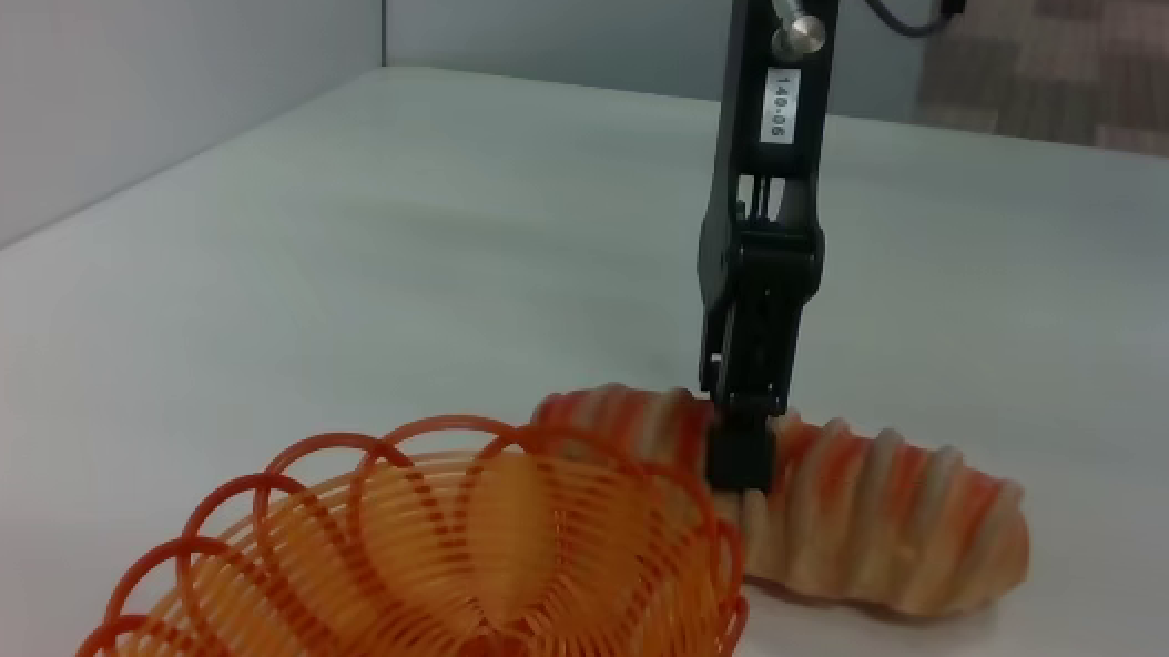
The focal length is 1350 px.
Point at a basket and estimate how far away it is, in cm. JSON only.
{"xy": [415, 655], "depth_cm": 33.6}
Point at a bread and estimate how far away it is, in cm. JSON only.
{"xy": [879, 518], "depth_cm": 35.7}
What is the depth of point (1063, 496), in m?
0.428
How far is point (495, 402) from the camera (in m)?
0.478
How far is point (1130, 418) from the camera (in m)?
0.474
